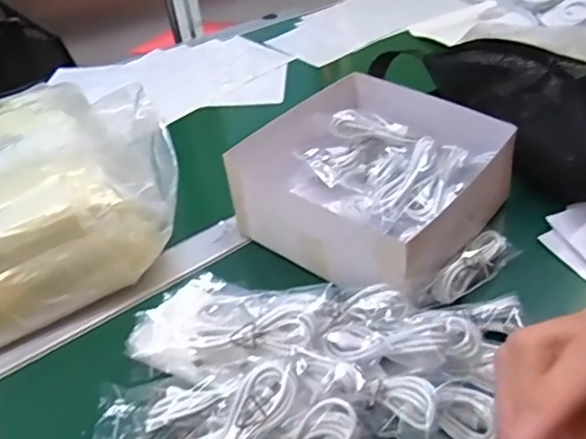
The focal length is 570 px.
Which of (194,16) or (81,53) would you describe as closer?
(194,16)

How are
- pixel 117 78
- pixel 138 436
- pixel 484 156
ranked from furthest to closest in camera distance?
pixel 117 78 → pixel 484 156 → pixel 138 436

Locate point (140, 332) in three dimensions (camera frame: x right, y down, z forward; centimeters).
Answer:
(-11.9, 9.0, 48.9)

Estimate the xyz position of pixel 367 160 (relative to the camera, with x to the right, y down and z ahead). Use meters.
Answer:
(0.081, -0.064, 0.603)

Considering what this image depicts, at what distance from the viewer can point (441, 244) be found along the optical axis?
499mm

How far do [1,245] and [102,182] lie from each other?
0.085 meters

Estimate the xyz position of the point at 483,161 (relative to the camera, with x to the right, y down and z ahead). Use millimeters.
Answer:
(185, -56, 530)

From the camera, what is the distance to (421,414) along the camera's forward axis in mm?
376

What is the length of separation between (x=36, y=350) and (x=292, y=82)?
490mm

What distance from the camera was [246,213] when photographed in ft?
1.803

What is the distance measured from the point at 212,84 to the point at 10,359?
450 mm

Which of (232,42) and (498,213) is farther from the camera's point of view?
(232,42)

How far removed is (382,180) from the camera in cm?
55.5

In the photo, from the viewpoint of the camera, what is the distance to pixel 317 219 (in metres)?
0.482

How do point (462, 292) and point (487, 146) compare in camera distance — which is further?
point (487, 146)

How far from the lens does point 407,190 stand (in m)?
0.527

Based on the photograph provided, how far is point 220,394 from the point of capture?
42.7cm

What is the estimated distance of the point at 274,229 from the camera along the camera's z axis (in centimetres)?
53.6

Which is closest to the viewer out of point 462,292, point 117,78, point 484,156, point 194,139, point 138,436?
point 138,436

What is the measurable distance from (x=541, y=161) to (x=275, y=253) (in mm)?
287

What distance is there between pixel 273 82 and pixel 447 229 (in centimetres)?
41.8

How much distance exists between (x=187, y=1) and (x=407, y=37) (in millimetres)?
363

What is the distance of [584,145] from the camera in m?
0.533
